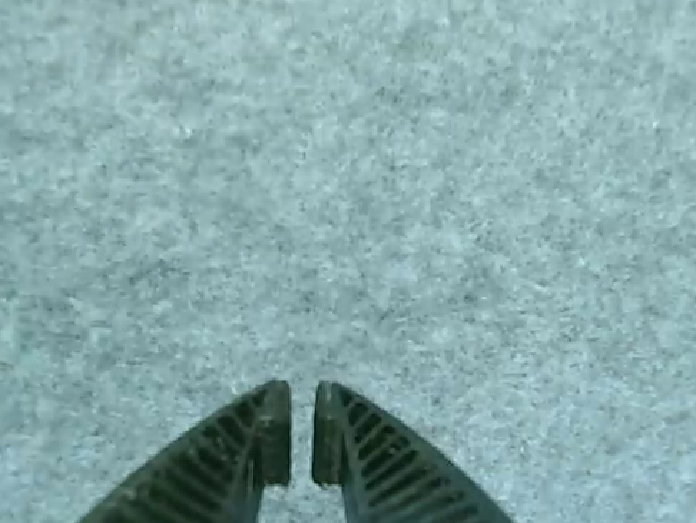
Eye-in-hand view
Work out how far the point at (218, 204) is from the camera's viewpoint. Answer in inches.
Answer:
6.2 inches
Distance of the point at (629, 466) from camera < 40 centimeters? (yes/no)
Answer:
yes
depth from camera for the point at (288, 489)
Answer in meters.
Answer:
0.155 meters
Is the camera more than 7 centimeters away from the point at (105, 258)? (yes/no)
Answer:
yes
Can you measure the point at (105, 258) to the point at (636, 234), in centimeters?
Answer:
13.6 centimeters
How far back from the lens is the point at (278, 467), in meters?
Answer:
0.115 meters
